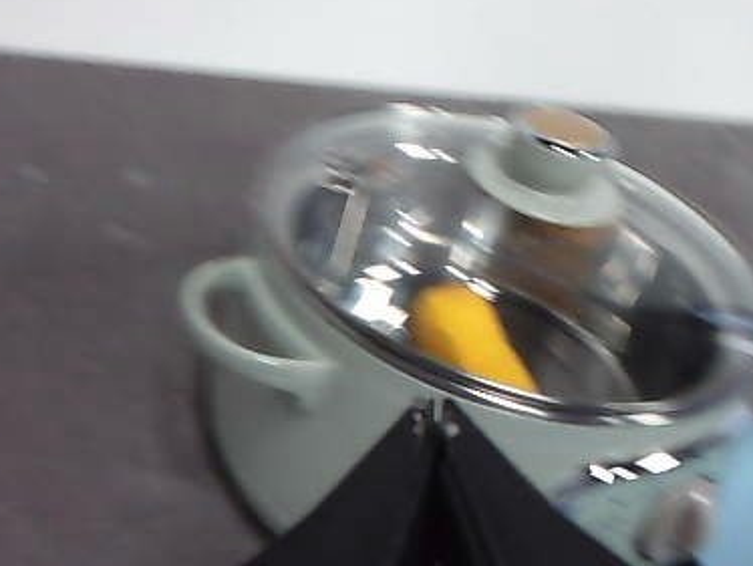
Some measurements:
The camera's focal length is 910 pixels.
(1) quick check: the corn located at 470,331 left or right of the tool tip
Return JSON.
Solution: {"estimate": "right"}
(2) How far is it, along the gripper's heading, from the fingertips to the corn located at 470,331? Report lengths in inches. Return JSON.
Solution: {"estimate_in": 10.5}
